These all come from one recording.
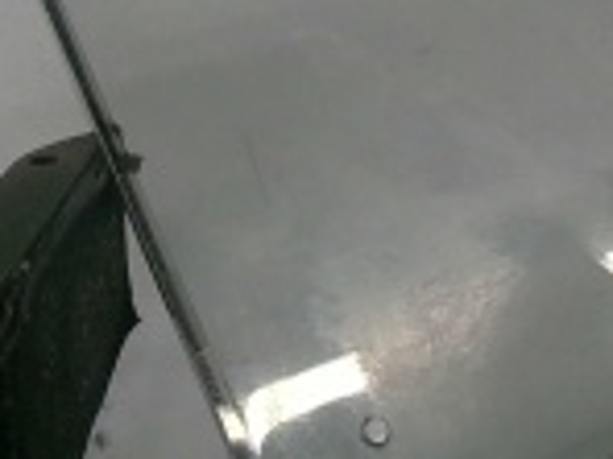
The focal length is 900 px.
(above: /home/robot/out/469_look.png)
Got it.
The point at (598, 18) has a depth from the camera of 16.1 centimeters.
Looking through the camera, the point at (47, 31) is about 12.7 centimeters away.
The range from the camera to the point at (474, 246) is 14.0 centimeters.
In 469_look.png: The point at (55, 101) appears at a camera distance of 12.5 centimeters.
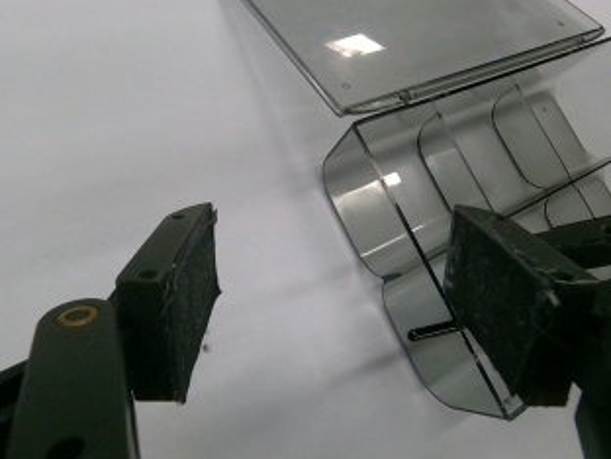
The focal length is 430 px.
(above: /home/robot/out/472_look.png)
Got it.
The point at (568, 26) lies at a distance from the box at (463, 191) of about 11.4 centimeters.
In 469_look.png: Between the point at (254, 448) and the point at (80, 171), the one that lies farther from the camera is the point at (254, 448).
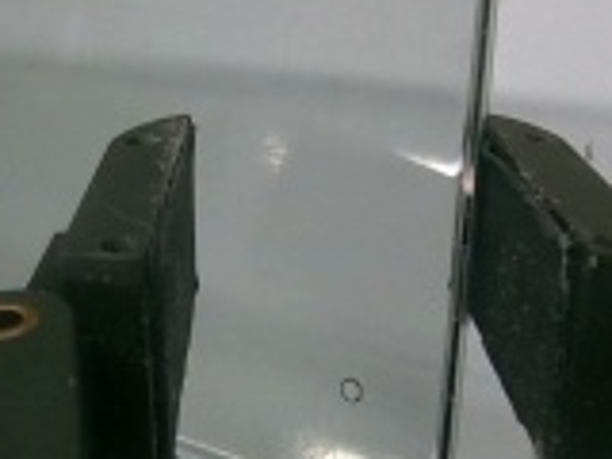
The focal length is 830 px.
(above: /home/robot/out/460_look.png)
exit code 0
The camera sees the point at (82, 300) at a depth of 7.1 centimeters.
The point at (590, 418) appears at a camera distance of 7.6 centimeters.
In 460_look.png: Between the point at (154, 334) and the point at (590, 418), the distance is 3.9 centimeters.
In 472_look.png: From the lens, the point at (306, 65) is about 18.1 centimeters away.
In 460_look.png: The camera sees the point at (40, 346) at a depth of 6.7 centimeters.
